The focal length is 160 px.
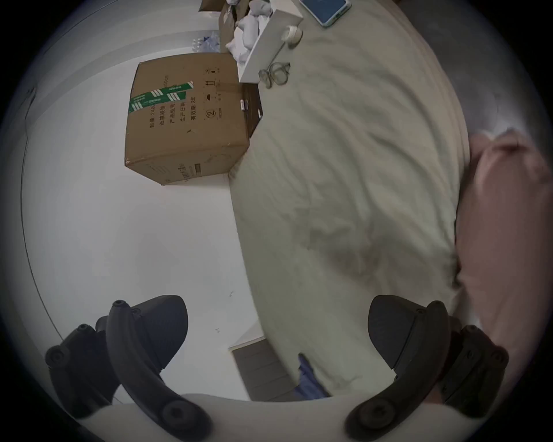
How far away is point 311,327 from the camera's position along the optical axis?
41.2cm

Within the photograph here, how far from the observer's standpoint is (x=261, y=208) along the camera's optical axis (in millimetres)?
593

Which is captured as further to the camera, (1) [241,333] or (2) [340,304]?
(1) [241,333]

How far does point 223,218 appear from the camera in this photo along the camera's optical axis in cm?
116.3

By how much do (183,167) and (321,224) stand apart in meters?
0.735

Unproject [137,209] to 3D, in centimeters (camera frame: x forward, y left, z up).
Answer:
(88.7, 99.3, 8.5)

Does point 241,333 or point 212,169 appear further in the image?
point 241,333

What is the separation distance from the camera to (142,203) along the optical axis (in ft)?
2.962

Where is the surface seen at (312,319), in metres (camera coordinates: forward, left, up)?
(0.401, -0.101, -0.277)

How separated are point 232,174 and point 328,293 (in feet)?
2.804

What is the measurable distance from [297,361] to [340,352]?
0.440 meters

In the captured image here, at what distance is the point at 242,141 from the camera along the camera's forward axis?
0.583 metres

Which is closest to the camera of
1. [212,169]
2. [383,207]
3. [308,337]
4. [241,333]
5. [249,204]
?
[383,207]

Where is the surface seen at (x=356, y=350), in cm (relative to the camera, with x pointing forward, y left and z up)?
(24.7, -16.9, -27.5)

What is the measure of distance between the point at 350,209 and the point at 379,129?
0.414 feet

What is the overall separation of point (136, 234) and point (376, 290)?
1354 mm

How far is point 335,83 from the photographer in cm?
18.3

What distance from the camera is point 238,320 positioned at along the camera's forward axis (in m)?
1.255

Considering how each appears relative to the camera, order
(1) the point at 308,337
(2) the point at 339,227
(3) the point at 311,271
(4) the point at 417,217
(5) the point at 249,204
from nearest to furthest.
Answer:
(4) the point at 417,217 < (2) the point at 339,227 < (3) the point at 311,271 < (1) the point at 308,337 < (5) the point at 249,204

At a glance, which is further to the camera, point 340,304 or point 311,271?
point 311,271

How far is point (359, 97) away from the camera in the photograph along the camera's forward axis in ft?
0.530

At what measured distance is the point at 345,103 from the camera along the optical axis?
186mm

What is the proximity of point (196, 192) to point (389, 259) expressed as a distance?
1172 mm
